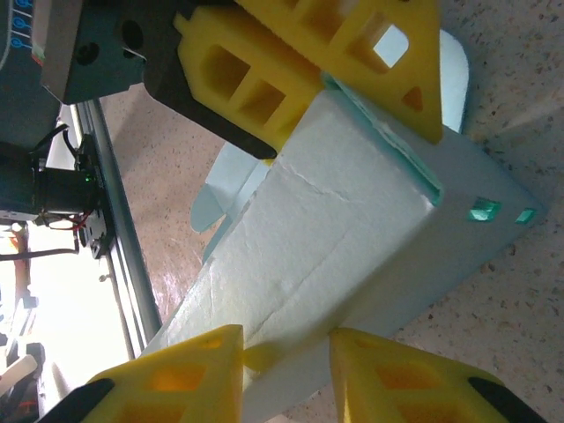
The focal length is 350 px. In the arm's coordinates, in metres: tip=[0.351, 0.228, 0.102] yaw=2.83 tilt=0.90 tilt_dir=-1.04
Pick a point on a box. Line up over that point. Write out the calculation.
Box: pixel (335, 239)
Spot straight below the gripper: (288, 343)
Gap right in the image ≈ 0.021 m
Gap up in the image ≈ 0.028 m
Image right, in the arm's axes = (cos(yaw), sin(yaw)) = (cos(2.83), sin(2.83)) = (-0.952, 0.307)
Image up, in the arm's axes = (-sin(yaw), cos(yaw)) = (-0.307, -0.952)
Move = gap right × image right + gap up × image up = 0.021 × (-0.952, 0.307) + 0.028 × (-0.307, -0.952) = (-0.029, -0.020) m
New position = tip + move = (0.351, 0.228) + (-0.029, -0.020) = (0.322, 0.208) m
Length of the move = √((-0.029)² + (-0.020)²) = 0.035 m
Lined up before moving (within 0.02 m)? 0.035 ≥ 0.02, so no
